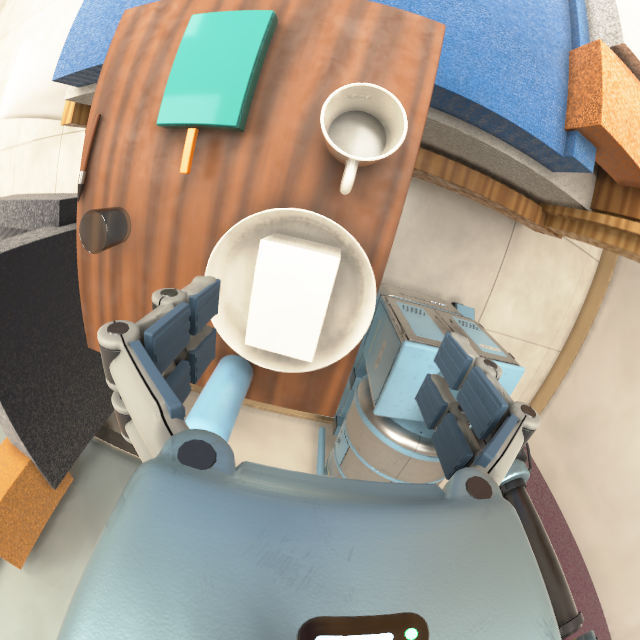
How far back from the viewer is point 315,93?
10.72 inches

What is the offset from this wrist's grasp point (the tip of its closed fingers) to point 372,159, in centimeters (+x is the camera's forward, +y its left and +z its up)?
(8.7, -4.6, 16.5)

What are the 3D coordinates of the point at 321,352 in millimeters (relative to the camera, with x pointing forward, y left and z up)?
(381, -2, -44)

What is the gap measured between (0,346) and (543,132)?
1.287m

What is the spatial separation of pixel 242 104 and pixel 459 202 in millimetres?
1041

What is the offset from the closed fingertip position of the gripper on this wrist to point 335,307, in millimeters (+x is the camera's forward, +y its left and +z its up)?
(231, -17, 30)

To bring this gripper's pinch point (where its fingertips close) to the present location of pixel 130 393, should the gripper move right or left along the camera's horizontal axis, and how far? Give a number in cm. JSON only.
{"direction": "left", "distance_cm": 5.4}

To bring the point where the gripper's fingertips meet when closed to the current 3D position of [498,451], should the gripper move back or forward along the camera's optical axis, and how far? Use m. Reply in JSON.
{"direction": "back", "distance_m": 0.084}

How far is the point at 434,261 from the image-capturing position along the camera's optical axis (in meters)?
1.125

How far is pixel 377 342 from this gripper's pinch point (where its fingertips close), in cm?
70.3

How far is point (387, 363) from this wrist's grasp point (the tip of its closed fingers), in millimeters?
579

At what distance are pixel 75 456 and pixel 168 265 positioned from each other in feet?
2.802

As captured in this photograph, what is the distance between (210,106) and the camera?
9.97 inches

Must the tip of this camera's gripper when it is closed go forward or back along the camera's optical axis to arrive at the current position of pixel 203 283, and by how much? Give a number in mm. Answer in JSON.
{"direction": "back", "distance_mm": 26}

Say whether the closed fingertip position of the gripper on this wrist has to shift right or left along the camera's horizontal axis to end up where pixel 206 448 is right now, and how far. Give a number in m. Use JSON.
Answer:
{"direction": "left", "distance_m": 0.026}

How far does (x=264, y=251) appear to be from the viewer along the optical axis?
0.285 meters

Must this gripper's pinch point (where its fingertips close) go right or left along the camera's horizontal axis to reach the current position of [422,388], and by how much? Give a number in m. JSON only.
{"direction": "right", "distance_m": 0.055}

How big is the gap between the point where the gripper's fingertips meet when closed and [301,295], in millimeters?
160

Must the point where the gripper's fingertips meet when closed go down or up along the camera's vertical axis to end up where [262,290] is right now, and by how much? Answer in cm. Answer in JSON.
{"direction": "up", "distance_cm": 4.6}

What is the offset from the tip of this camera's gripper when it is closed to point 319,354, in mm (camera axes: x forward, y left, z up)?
(232, 5, -33)
